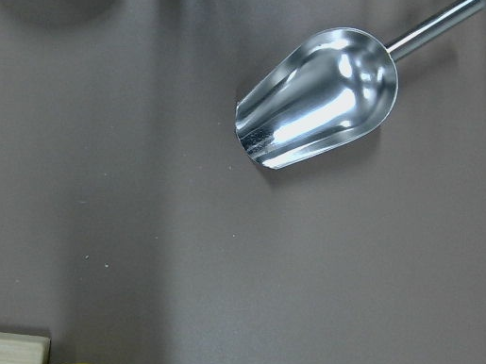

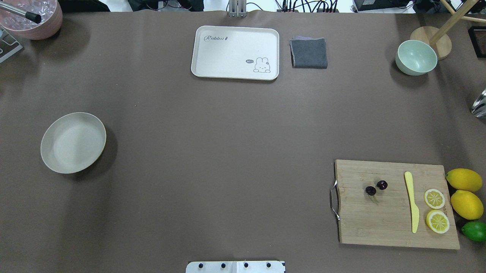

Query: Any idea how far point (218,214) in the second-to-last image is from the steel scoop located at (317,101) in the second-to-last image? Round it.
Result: 13 cm
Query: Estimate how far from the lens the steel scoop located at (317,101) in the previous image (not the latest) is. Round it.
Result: 38 cm
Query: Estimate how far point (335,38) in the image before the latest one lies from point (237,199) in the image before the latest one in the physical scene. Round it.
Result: 17 cm
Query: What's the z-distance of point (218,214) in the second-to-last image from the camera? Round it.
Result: 40 cm
